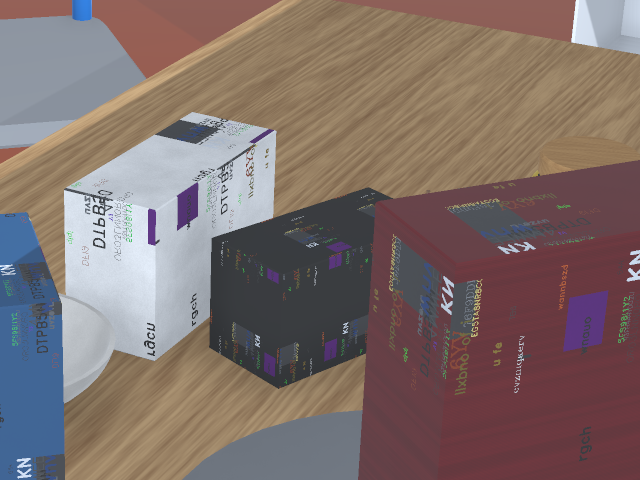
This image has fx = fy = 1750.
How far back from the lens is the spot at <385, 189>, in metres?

~1.318 metres

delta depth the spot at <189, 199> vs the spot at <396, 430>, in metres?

~0.447 metres

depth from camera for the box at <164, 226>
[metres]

~1.031 metres

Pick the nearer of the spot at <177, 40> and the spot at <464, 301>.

The spot at <464, 301>

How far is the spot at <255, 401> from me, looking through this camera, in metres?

~1.021 metres

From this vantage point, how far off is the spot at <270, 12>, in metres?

~1.706 metres

